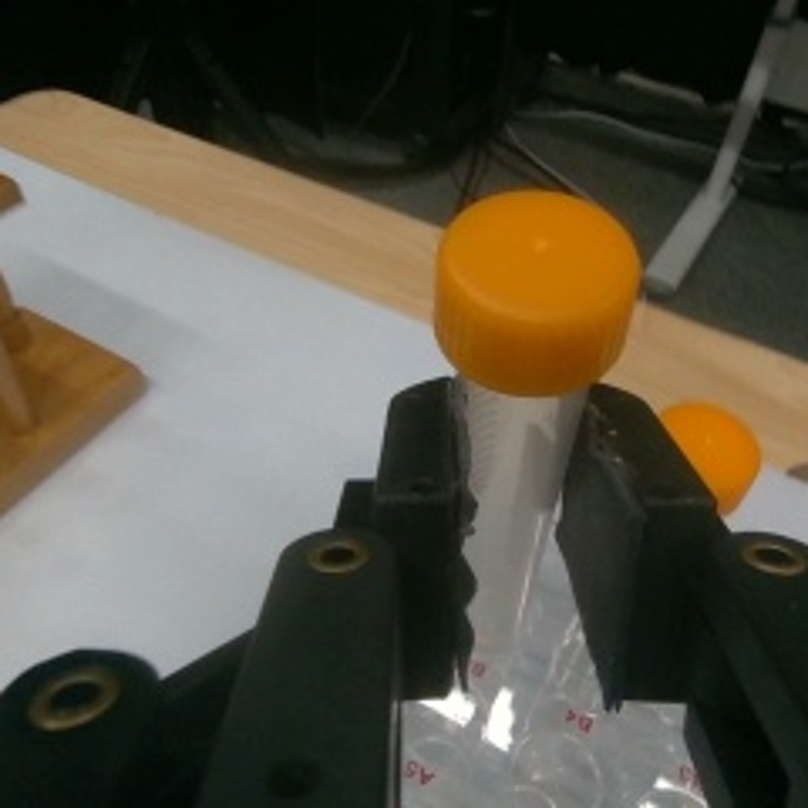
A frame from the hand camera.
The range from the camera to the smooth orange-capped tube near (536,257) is 0.061 m.
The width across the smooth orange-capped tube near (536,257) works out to 0.016 m.
